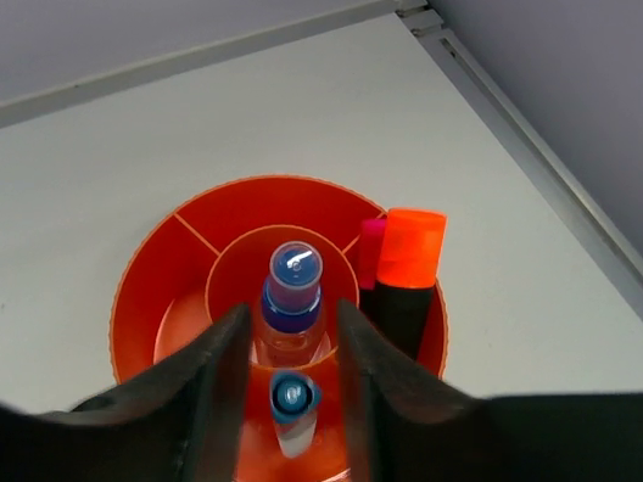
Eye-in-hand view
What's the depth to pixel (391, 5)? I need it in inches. Depth: 19.1 inches.
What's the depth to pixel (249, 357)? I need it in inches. Depth: 5.9 inches.
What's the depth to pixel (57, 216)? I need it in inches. Depth: 13.0 inches.
